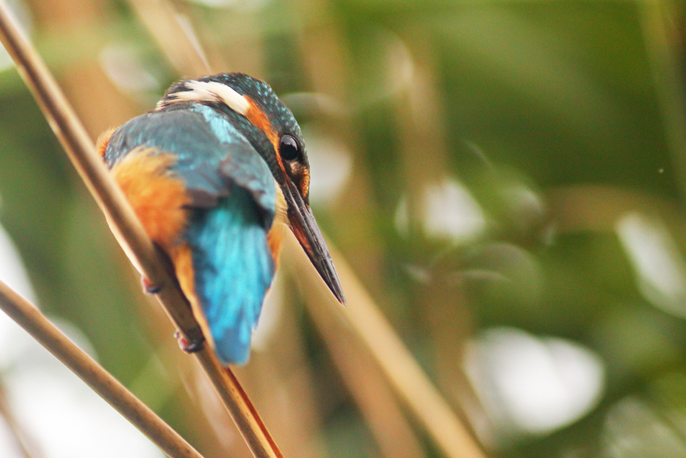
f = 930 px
Query: Is the bird small enough across to fit a 11 centimeters opening? Yes or no?
Result: yes
Query: Tell me the distance from the viewpoint to the bird.
Result: 25 centimeters
